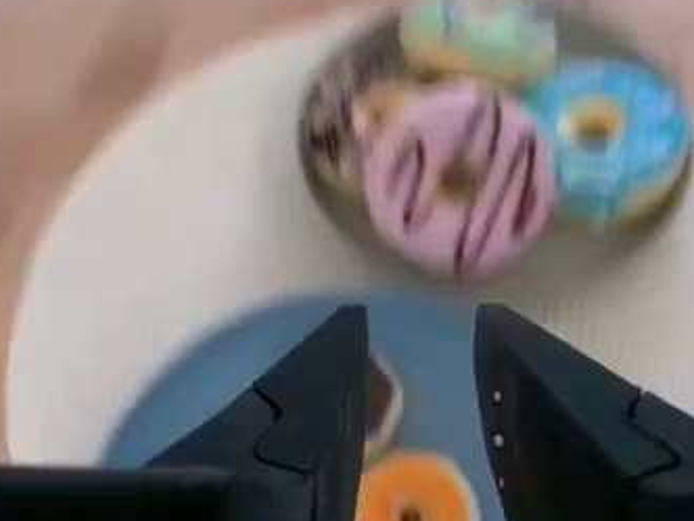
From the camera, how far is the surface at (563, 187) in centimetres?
30 centimeters
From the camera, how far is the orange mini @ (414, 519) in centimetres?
25 centimeters
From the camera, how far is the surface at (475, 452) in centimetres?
27 centimeters
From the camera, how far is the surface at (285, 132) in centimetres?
37 centimeters
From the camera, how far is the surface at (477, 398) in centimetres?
9 centimeters
